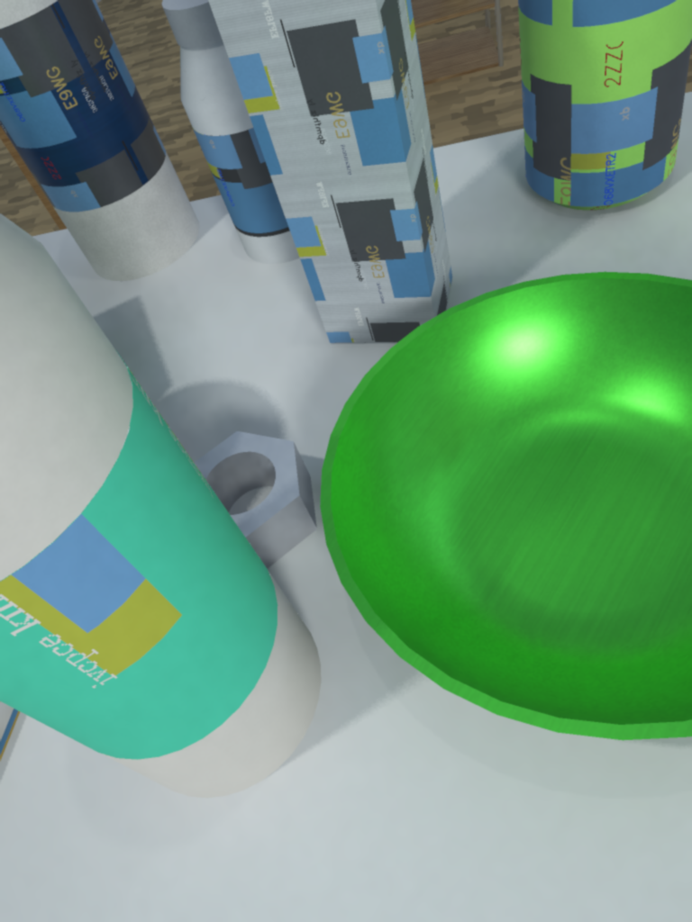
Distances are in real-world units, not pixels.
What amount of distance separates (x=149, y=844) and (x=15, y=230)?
0.159 metres

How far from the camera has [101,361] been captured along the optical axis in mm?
106

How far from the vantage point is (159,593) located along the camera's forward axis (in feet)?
0.401

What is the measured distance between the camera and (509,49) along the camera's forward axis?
6.213 ft

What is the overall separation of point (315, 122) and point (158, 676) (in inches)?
6.37

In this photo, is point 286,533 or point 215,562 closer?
point 215,562

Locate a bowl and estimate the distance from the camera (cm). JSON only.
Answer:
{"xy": [531, 502], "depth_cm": 21.3}

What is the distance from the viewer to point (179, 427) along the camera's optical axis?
0.276 meters

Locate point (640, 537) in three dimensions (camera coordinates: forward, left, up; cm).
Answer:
(19.8, -8.3, -2.2)

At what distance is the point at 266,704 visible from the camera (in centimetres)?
16.8

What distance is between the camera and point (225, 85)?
0.264 m

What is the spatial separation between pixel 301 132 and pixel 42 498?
157 millimetres

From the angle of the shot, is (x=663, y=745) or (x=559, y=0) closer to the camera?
(x=663, y=745)

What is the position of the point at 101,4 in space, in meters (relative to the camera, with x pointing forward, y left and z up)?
(2.991, 1.046, 1.952)

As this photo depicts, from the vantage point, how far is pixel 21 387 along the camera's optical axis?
0.089 meters

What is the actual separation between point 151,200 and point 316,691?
0.240m

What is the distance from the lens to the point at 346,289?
258mm

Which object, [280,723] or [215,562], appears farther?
[280,723]
